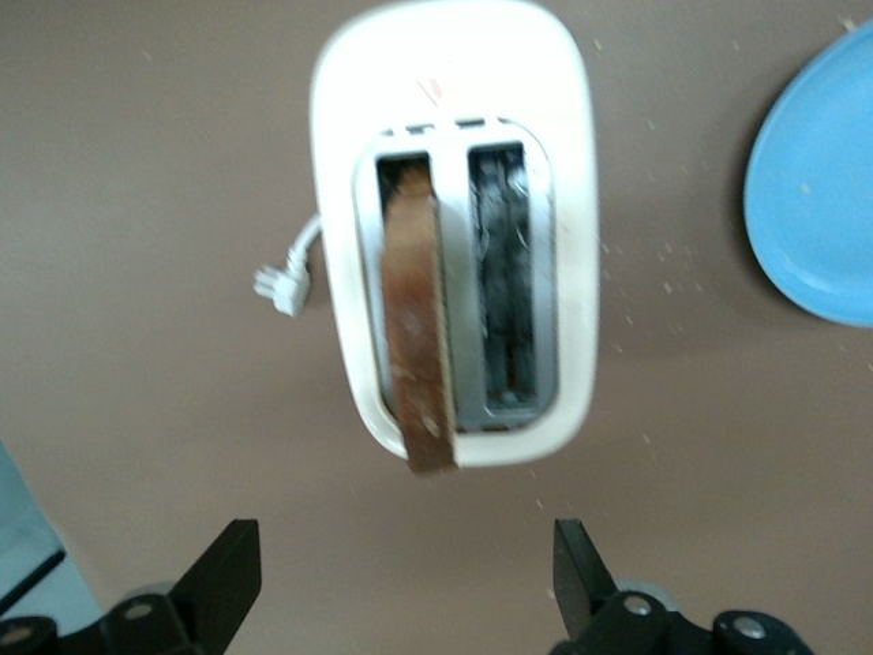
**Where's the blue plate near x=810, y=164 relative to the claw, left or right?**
right

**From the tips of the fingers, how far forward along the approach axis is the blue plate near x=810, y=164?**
205 millimetres

